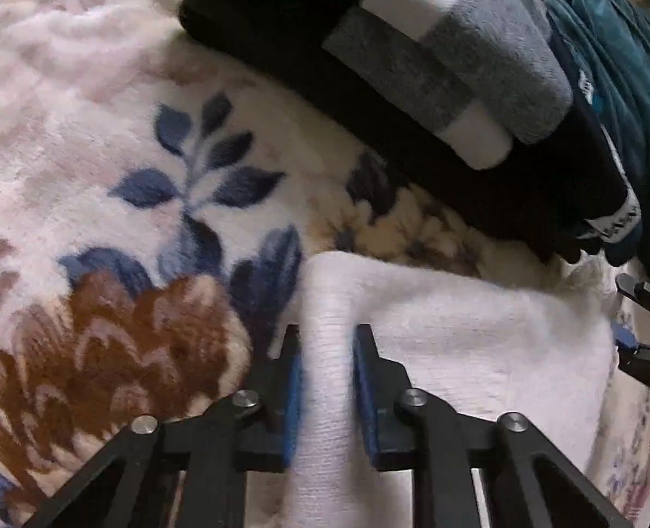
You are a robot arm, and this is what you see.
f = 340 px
4.7 cm — is the spot at (319, 323) closer than that to the camera?
Answer: no
Checking: how far is the spot at (310, 393) from my camera right now?
Answer: 9.7 cm
dist the spot at (425, 325) to the spot at (316, 416)?
Answer: 6.4 cm
Please identify which of the spot at (425, 325) and the spot at (396, 373) is nearest the camera.
Answer: the spot at (396, 373)
Compute the depth of the spot at (316, 416) in camera coordinates.
Answer: 9.4 cm
Find the real distance, not the image one, between the spot at (319, 323) and the spot at (55, 357).
Answer: 10.4 cm
